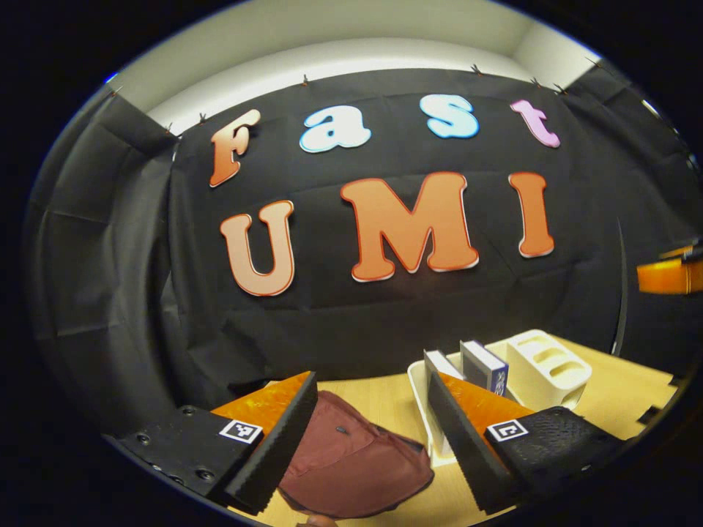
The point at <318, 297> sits 0.686 metres from the camera.
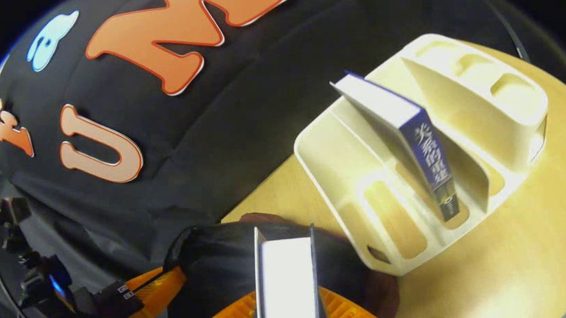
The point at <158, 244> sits 0.632 metres from the camera.
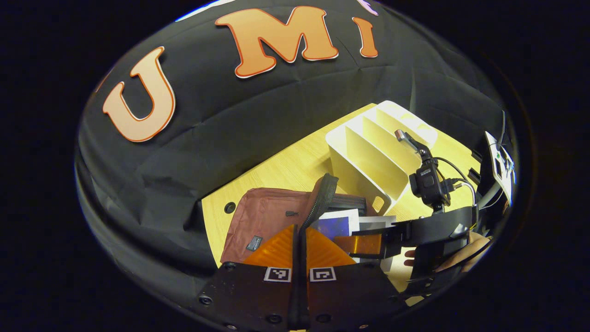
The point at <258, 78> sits 0.337 metres from the camera.
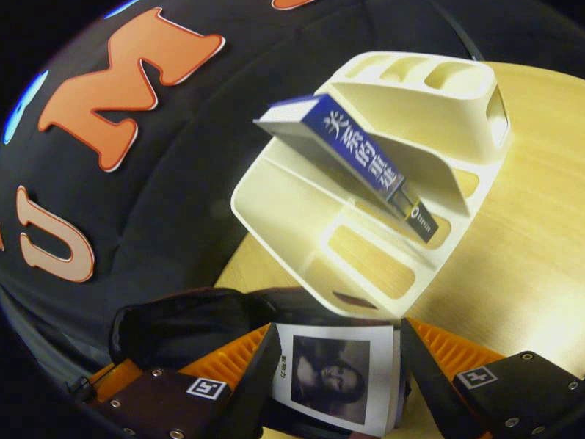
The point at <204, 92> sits 0.380 metres from the camera.
